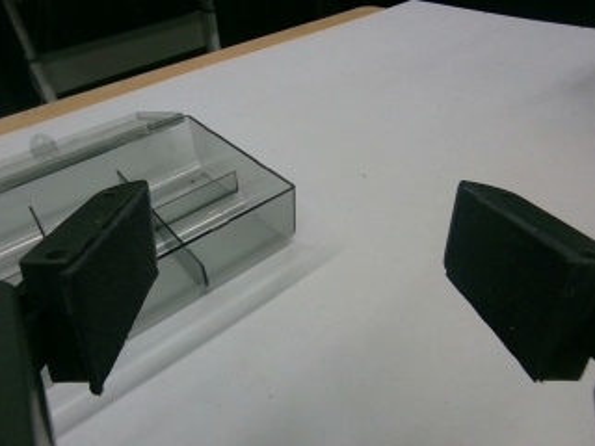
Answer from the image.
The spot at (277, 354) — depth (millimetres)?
192 mm
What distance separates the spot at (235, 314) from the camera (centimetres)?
21.0 cm
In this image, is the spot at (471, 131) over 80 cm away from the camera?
no
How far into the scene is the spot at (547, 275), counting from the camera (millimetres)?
77 mm
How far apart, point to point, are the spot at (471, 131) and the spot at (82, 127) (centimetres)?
36.0 cm
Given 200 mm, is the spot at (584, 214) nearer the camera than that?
no
